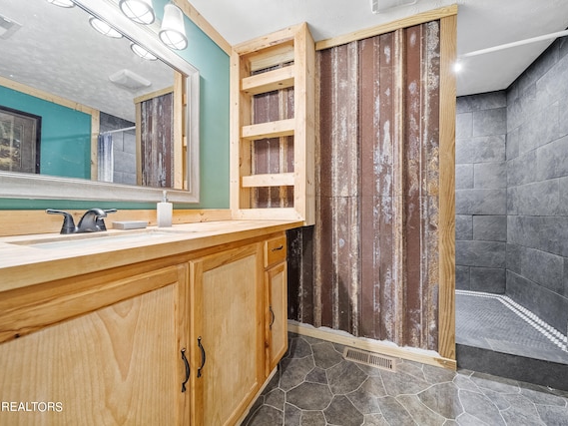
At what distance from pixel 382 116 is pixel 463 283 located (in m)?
2.26

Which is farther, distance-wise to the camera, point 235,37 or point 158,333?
point 235,37

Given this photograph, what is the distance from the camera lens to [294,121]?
1770 millimetres

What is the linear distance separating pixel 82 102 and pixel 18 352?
3.48ft

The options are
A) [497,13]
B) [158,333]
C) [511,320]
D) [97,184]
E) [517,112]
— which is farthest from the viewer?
[517,112]

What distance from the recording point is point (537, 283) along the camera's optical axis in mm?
1999

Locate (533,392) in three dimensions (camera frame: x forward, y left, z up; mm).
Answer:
(1316, -1445, -1037)

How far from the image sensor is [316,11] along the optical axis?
1628 mm

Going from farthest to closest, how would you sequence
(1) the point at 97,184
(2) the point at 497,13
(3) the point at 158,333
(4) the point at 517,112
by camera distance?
(4) the point at 517,112, (2) the point at 497,13, (1) the point at 97,184, (3) the point at 158,333

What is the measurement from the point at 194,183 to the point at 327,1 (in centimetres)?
150

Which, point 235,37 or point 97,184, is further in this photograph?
point 235,37

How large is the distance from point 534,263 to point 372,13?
2.51 metres

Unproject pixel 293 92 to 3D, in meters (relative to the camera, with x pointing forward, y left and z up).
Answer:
(1.93, -0.09, 0.99)

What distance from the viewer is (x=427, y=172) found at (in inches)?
63.6

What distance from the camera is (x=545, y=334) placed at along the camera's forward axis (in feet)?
5.48

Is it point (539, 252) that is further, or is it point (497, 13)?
point (539, 252)

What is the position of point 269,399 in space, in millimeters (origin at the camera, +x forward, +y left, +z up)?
(1323, 80, -1041)

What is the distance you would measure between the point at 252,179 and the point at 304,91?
0.78 m

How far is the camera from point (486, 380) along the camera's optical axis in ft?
4.66

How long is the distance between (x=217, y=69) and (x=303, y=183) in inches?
44.4

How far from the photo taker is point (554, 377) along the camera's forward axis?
4.40 feet

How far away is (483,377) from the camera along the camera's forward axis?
1447 millimetres

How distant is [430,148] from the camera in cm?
160
